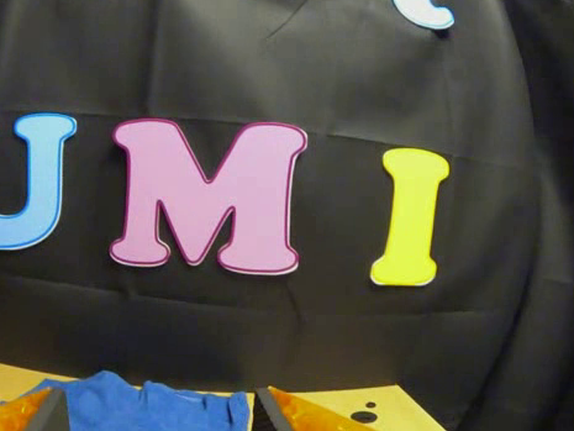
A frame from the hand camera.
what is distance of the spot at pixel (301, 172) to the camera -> 77.5 centimeters
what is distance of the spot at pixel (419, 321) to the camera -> 86.0 centimeters
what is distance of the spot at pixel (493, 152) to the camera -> 90.3 centimeters
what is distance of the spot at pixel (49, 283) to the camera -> 67.8 centimeters
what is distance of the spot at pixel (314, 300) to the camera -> 79.4 centimeters
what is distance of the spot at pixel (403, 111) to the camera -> 83.5 centimeters
